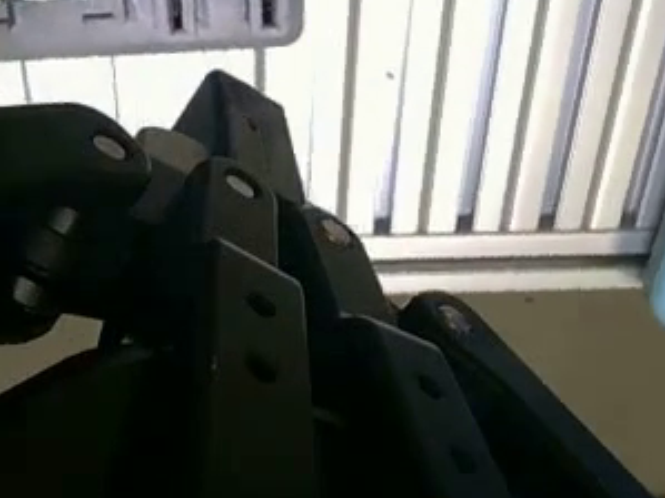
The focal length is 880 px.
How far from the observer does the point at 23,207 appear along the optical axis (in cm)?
9.6

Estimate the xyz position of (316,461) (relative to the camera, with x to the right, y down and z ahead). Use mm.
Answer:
(-2, 18, 78)

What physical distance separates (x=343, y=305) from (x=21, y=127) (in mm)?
44

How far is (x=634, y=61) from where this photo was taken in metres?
0.398

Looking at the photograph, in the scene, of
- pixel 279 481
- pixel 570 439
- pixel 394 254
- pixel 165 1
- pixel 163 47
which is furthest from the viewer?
pixel 394 254

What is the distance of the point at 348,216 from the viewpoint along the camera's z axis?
0.426 metres

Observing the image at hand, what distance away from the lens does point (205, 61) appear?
368 mm

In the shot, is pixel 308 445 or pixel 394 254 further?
pixel 394 254

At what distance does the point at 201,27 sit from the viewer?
0.348 m

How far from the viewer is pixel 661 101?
0.415 m

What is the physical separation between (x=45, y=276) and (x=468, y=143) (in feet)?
1.076

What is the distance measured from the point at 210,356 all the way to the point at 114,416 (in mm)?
10

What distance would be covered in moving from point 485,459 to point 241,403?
0.085 ft

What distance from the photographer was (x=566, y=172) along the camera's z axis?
0.427 meters

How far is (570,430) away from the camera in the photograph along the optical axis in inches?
4.30

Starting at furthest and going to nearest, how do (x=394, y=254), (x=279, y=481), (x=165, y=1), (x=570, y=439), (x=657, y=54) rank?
(x=394, y=254) > (x=657, y=54) > (x=165, y=1) > (x=570, y=439) > (x=279, y=481)

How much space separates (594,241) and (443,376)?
1.208ft

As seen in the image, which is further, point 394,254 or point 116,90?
point 394,254

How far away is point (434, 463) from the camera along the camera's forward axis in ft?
0.273

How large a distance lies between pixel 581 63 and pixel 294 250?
1.019 feet

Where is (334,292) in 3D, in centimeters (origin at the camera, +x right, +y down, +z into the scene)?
(0.0, 0.5, 11.0)

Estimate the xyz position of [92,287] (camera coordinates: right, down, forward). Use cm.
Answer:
(-3.0, 0.5, 10.7)

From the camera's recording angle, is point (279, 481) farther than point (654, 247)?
No
